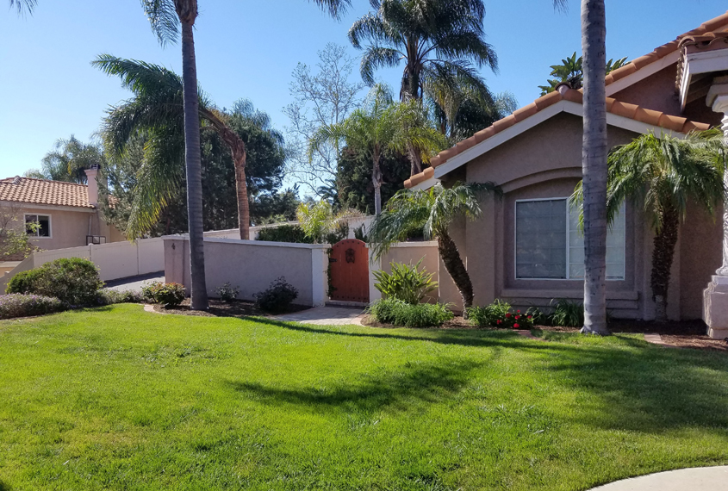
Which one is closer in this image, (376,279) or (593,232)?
(593,232)

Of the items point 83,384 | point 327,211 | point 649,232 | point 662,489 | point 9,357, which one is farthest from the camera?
point 327,211

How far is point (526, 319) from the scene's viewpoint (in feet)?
31.3

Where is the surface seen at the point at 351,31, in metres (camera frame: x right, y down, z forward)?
(-0.52, -9.22, 22.86)

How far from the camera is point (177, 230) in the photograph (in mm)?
28781

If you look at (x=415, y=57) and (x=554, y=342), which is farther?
(x=415, y=57)

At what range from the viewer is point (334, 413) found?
498cm

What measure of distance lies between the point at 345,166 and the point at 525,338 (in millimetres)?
26639

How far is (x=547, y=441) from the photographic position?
14.0ft

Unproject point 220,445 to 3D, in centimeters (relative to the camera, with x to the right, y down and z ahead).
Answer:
(-116, 161, 427)

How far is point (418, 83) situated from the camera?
22.1 meters

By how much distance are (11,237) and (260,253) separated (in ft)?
37.9

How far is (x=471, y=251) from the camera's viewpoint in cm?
1101

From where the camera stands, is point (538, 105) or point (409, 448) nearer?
point (409, 448)

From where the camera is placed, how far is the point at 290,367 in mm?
6684

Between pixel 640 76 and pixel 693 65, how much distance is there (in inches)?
112

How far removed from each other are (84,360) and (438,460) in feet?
17.6

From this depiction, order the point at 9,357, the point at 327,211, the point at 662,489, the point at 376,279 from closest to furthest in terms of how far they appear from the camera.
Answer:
the point at 662,489
the point at 9,357
the point at 376,279
the point at 327,211

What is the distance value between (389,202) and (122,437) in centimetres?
741

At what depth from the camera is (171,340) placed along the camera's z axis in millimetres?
8539

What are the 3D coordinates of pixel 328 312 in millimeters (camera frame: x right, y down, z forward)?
(-842, 1592, 12656)

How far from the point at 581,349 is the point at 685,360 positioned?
1.24 m

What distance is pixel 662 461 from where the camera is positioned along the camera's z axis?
12.8ft
